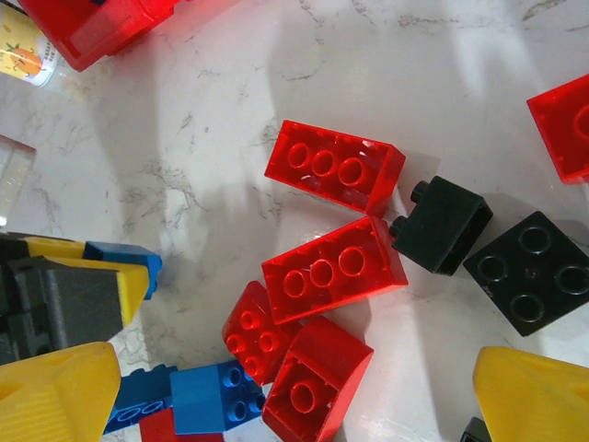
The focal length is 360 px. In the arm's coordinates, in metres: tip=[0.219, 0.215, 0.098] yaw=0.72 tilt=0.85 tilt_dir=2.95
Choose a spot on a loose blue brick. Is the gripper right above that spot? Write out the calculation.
Loose blue brick: pixel (212, 397)
Spot straight below the gripper: (407, 337)
Error right in the picture ≈ -0.091 m
Error up in the picture ≈ -0.032 m
Picture right, in the arm's axes = (cos(yaw), sin(yaw)) = (cos(0.72), sin(0.72)) = (0.752, 0.659)
Picture up, in the arm's axes = (-sin(yaw), cos(yaw)) = (-0.659, 0.752)
Move = error right × picture right + error up × picture up = -0.091 × (0.752, 0.659) + (-0.032) × (-0.659, 0.752) = (-0.047, -0.084) m
Goal = tip + move = (0.219, 0.215) + (-0.047, -0.084) = (0.172, 0.131) m
Distance to move = √((-0.047)² + (-0.084)²) = 0.096 m
Lined up (within 0.02 m)? 0.096 ≥ 0.02, so no
